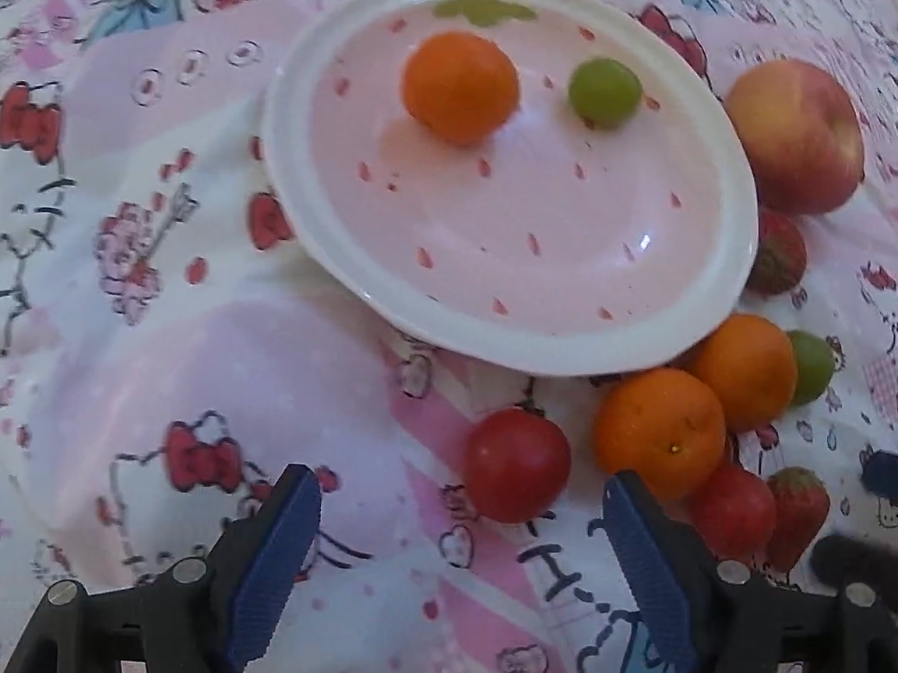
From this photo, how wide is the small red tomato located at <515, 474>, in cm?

About 3.0 centimeters.

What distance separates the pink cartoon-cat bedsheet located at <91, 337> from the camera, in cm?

About 12.8 centimeters.

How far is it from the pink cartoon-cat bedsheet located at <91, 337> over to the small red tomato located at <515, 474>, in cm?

About 14.6 centimeters.

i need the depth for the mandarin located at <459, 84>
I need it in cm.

About 14.5 centimeters.

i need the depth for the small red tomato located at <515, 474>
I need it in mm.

About 125 millimeters.

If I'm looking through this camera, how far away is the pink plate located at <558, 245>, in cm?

About 17.5 centimeters.

